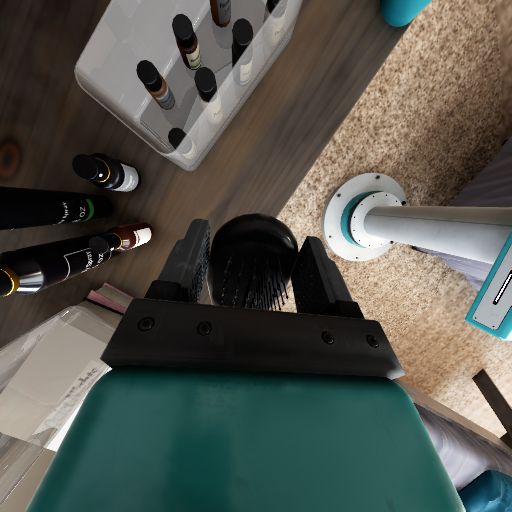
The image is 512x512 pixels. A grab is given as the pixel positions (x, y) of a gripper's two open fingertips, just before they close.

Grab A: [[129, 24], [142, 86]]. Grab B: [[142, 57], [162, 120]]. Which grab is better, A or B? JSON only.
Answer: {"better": "B", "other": "finger_hits_object"}

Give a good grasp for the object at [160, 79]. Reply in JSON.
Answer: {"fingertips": [[145, 100], [172, 77]]}

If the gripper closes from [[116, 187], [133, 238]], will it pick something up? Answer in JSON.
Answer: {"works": false, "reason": "slips"}

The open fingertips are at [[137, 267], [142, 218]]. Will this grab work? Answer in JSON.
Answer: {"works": false, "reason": "misses"}

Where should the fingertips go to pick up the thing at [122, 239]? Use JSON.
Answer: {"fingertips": [[109, 222], [126, 256]]}

